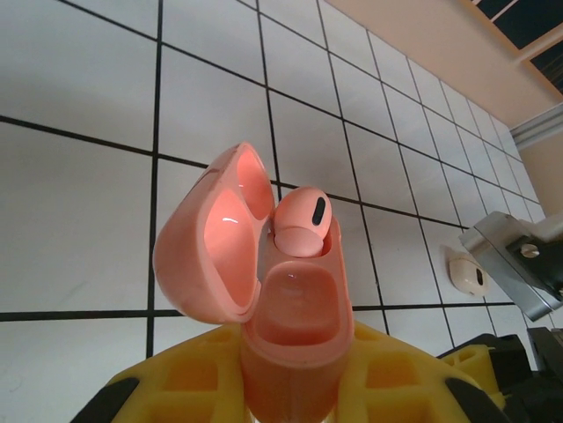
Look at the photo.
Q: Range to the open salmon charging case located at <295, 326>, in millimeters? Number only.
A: 67
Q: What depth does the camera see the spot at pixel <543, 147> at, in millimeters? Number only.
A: 790
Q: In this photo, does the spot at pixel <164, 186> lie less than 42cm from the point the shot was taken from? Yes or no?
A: Yes
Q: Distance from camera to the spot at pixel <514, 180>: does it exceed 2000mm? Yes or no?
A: No
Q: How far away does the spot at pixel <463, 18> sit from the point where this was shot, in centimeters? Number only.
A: 51.2
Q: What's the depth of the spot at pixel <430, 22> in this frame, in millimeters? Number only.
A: 514
